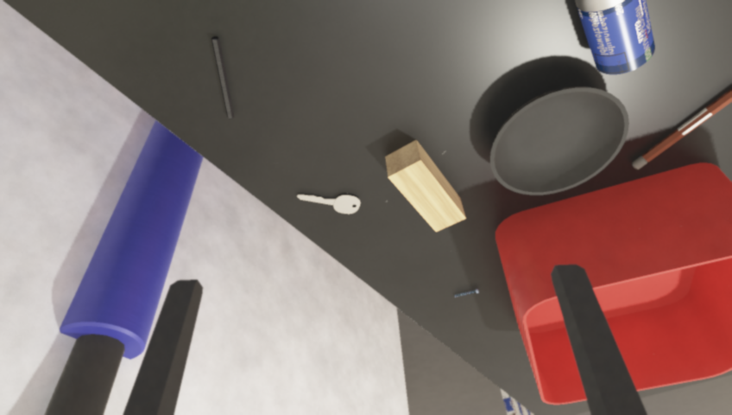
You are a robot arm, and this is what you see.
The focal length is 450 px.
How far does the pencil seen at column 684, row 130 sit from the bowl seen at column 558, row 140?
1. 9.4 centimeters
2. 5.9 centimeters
1

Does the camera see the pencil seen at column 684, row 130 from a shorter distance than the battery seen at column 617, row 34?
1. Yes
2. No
2

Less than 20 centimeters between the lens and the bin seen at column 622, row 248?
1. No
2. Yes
1

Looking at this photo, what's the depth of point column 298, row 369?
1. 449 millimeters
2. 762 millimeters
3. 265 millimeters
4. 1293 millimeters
2

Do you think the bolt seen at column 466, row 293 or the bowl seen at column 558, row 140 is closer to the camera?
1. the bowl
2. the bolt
1

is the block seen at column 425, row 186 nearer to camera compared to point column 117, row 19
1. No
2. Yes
1

